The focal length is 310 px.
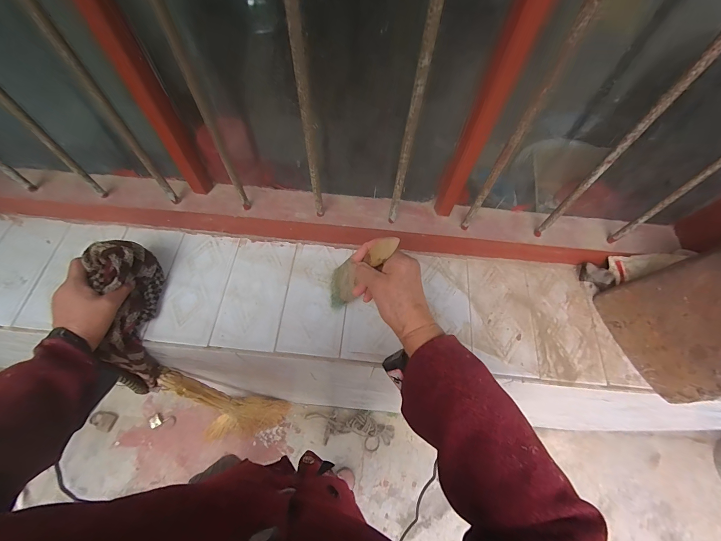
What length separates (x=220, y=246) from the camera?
0.526 metres

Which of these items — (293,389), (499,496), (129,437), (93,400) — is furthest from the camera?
(129,437)

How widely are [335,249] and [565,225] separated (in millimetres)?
387

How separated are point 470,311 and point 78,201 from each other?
676 millimetres

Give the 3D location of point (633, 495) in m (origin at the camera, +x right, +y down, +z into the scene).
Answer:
(1.005, 0.827, 1.140)

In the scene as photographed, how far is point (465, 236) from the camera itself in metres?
0.489

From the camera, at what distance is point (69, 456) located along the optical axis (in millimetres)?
1219

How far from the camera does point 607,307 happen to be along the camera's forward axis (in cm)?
48.4

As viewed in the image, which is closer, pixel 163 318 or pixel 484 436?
pixel 484 436

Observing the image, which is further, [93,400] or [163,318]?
[163,318]

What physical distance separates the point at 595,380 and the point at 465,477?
31.2 centimetres

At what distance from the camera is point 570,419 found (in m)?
1.216

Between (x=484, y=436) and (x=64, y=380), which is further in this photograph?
(x=64, y=380)

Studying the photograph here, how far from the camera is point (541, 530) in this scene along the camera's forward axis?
23.4 centimetres

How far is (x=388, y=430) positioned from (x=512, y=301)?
979 mm

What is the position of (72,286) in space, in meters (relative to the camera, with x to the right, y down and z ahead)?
(-0.373, 0.021, 0.400)

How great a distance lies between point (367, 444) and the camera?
4.107ft

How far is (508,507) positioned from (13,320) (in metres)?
0.684

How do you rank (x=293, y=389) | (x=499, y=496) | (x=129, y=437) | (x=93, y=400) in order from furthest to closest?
(x=129, y=437), (x=293, y=389), (x=93, y=400), (x=499, y=496)

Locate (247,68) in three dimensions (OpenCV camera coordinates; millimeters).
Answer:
(-174, -312, 478)

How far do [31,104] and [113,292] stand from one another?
0.995 ft

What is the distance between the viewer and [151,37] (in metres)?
0.346

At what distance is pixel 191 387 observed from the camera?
27.36 inches
